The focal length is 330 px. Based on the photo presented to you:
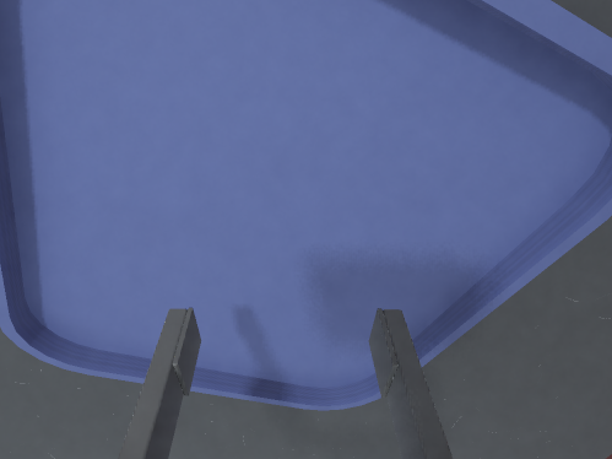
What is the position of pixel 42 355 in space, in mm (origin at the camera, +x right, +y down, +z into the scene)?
(-152, 72, 177)

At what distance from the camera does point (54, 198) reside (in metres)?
0.13

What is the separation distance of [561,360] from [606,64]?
0.729ft

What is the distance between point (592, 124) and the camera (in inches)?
5.36

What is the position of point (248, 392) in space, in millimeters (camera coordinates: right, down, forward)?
(-41, 112, 223)

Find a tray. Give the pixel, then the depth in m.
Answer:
(272, 147), 0.129 m

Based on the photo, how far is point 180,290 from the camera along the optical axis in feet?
0.57

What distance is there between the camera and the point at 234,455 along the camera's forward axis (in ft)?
1.10

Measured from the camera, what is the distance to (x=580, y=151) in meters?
0.14

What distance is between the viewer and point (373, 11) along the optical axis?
0.10 metres

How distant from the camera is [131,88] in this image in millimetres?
110

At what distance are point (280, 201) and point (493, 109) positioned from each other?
86 millimetres

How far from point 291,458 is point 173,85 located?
1.237 feet

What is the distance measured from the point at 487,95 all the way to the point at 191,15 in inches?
4.03

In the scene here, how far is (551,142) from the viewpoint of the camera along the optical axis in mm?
139
